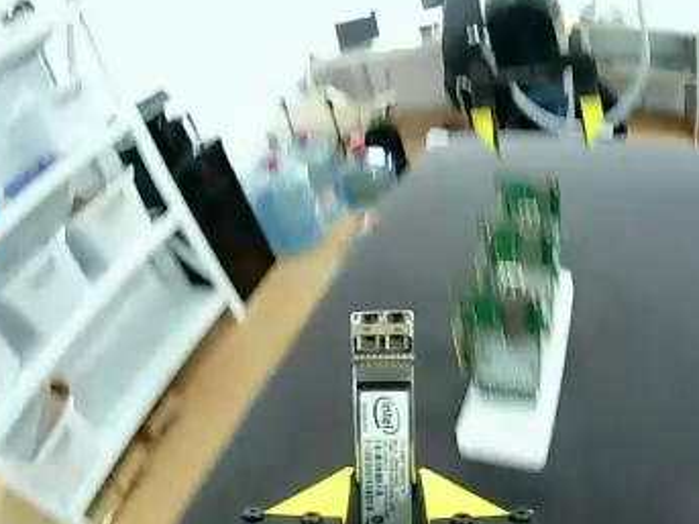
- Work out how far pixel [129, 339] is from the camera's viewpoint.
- 174.3 cm
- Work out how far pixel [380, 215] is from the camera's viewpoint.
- 69.5 cm
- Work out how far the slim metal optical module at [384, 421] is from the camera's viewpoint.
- 9.8 cm
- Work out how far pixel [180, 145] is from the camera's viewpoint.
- 175.4 cm
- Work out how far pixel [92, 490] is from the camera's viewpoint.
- 115.2 cm
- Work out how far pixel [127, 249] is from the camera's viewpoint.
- 140.4 cm
